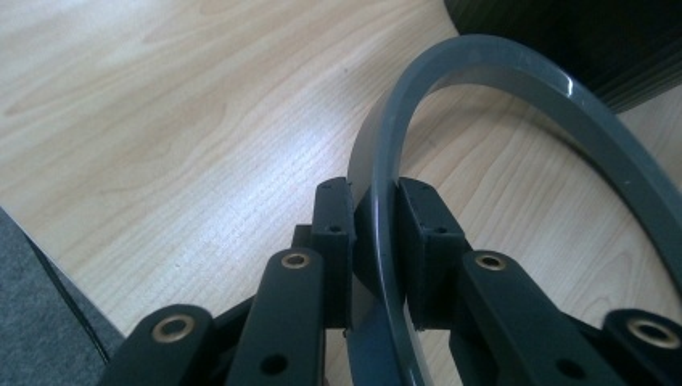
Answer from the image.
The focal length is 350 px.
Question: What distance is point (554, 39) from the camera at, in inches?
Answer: 8.2

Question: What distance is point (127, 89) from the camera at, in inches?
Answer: 7.4

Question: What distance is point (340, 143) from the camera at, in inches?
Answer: 8.0

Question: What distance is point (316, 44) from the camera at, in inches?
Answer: 8.9

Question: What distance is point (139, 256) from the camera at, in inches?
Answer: 6.4

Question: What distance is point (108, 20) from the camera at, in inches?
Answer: 7.9

